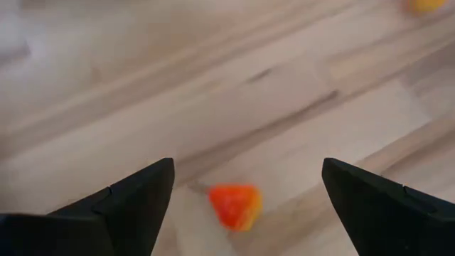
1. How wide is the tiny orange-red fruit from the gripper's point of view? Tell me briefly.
Measured across, the tiny orange-red fruit comes to 1.2 in.
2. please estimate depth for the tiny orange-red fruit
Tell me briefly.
The distance between the lens and the tiny orange-red fruit is 5.4 in.
